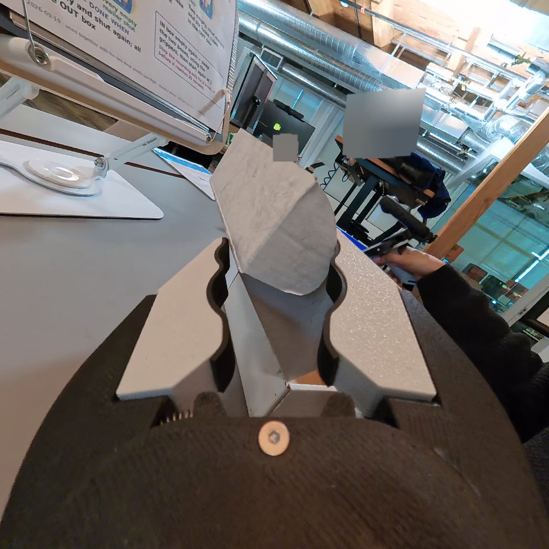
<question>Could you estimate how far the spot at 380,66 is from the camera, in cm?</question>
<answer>396.7</answer>
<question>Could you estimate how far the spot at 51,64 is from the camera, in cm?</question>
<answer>17.8</answer>
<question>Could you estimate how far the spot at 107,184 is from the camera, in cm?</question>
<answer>38.8</answer>
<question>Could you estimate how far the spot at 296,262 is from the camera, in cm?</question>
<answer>11.8</answer>
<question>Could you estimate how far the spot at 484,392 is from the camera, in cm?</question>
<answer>6.3</answer>
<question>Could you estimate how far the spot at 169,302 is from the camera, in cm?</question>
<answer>8.9</answer>
